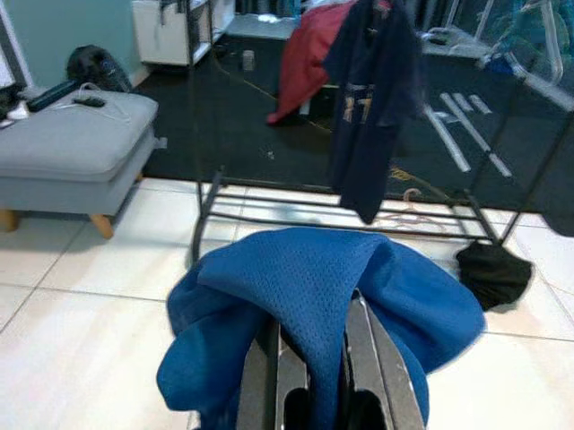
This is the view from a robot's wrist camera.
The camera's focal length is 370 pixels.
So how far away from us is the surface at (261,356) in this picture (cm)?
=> 7.5 centimetres
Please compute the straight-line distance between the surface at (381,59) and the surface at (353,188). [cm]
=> 34.5 centimetres
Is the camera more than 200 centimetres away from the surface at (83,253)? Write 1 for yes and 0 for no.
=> 0
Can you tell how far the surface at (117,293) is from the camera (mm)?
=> 1050 millimetres
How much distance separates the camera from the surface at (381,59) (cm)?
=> 80.9 centimetres
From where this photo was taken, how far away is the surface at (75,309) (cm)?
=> 100.4 centimetres
